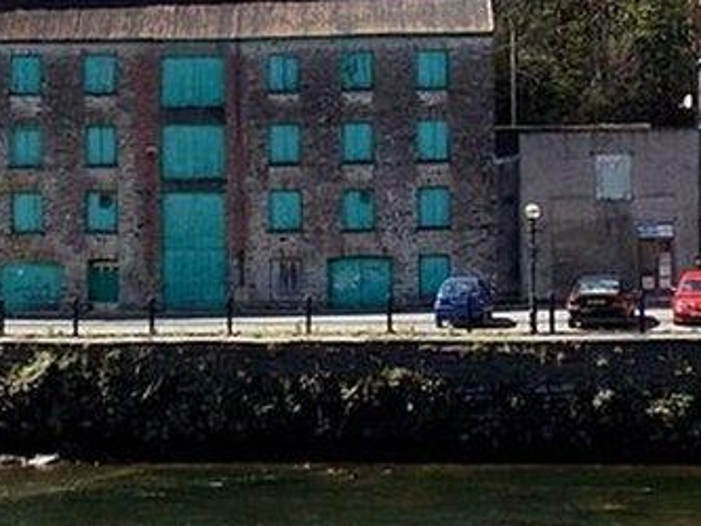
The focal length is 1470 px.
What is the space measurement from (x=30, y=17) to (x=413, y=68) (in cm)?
1033

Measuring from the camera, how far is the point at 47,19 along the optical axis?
40317 millimetres

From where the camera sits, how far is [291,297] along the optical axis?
3925 cm

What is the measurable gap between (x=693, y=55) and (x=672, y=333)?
22.0 metres

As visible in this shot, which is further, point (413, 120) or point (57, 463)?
point (413, 120)

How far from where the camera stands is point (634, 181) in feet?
127

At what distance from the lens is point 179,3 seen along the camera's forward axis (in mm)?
40801

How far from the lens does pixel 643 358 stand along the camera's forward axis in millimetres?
27533

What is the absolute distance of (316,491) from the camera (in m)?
25.0

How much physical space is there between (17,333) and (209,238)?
29.6 feet

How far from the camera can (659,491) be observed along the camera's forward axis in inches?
956

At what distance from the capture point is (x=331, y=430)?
91.7ft

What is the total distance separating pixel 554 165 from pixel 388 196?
4.52 metres

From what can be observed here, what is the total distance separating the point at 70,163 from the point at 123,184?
149cm

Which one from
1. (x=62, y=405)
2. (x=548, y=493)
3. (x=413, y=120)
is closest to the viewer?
(x=548, y=493)

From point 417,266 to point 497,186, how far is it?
3.18 meters

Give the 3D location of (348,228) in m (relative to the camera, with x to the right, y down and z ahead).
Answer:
(-0.03, -0.91, 39.15)

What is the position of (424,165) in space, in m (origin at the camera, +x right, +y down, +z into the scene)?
(1.97, -2.58, 39.09)

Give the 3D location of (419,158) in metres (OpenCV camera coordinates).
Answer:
(1.86, -2.75, 39.11)

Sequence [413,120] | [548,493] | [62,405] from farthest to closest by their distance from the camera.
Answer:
1. [413,120]
2. [62,405]
3. [548,493]

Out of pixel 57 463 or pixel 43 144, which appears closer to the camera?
pixel 57 463

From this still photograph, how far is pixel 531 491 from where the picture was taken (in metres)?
24.5

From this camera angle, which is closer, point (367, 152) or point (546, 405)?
point (546, 405)
